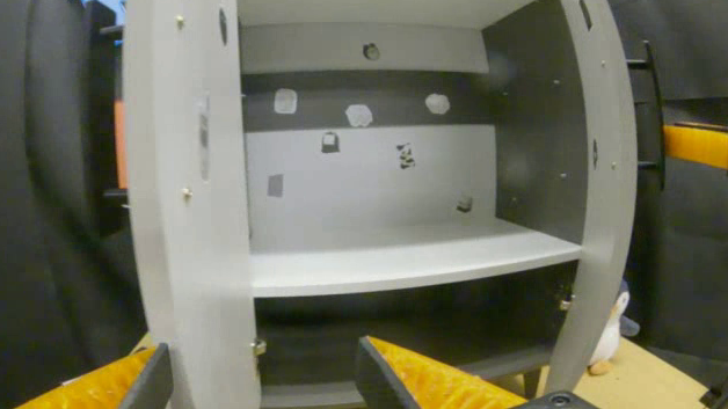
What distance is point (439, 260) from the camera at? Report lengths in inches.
18.6 inches

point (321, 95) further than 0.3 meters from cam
yes

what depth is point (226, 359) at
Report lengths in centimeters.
21.7 centimeters

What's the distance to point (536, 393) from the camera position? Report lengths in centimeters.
49.4 centimeters

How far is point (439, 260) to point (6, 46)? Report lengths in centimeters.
107.2 centimeters

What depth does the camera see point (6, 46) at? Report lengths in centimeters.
49.7 centimeters

